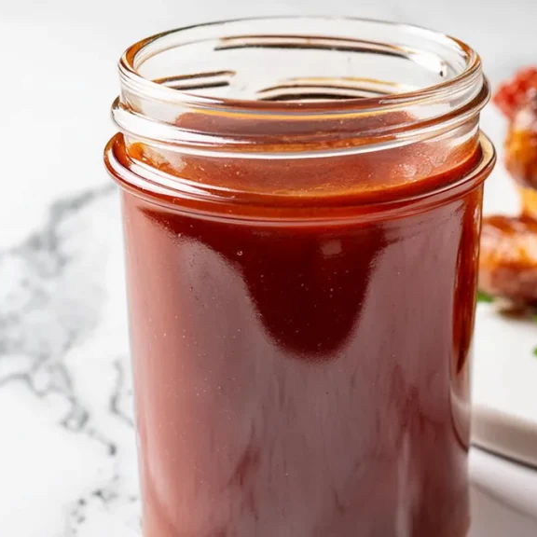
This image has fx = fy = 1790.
I'm checking: the jar rim at pixel (x=290, y=107) further than 180 millimeters from the camera? (Y/N)
Answer:
Y
Who is nearer to the camera, point (x=536, y=262) or point (x=282, y=125)?
Answer:
point (x=282, y=125)
i need the depth for point (x=494, y=364)
Give it in millimeters.
Answer:
440
Tell me the distance between the camera and point (x=234, y=419). Give it in millimeters.
Answer:
331
Estimate the real-world distance between point (x=494, y=364) and the jar rim at pixel (x=290, y=107). Give it in millimeters.
Answer:
151
